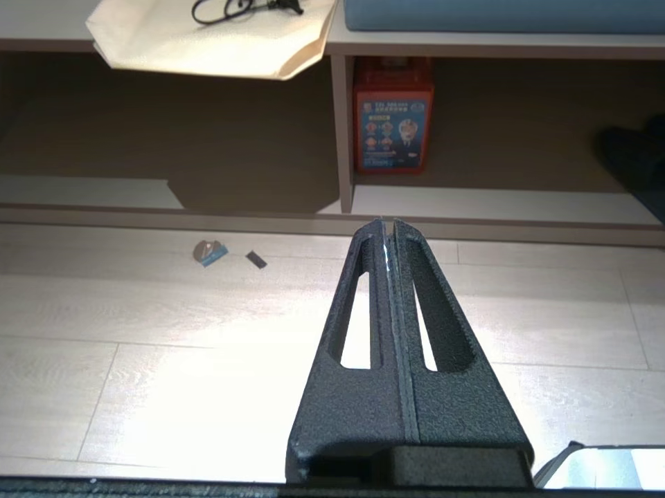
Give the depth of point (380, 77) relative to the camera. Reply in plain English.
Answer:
In camera coordinates, point (380, 77) has a depth of 78.0 cm.
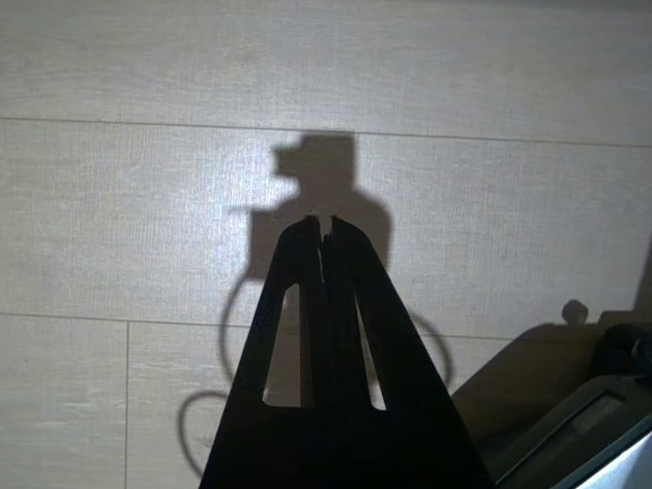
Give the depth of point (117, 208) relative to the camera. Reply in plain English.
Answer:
In camera coordinates, point (117, 208) has a depth of 55.7 cm.
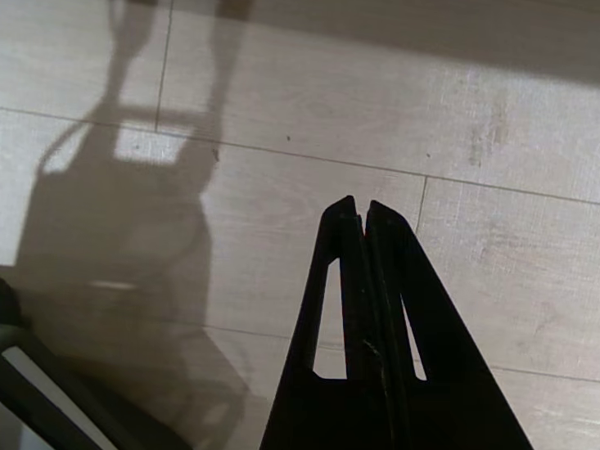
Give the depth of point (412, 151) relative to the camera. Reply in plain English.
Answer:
In camera coordinates, point (412, 151) has a depth of 55.7 cm.
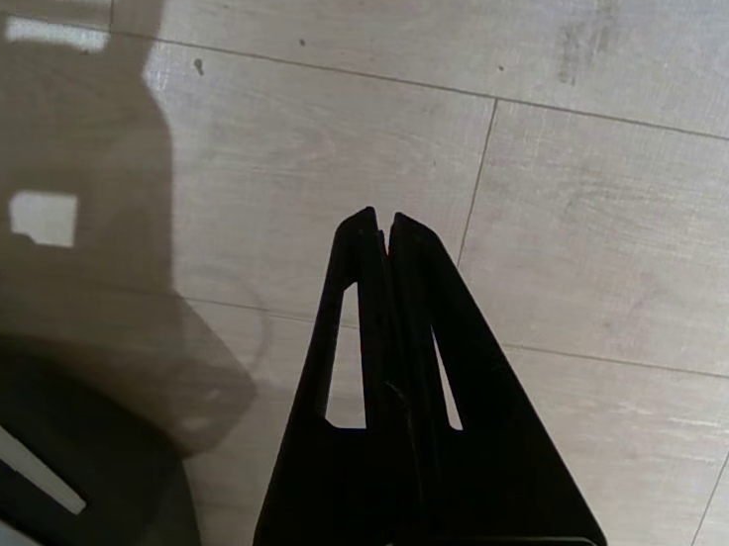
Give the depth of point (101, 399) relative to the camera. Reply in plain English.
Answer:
In camera coordinates, point (101, 399) has a depth of 53.6 cm.
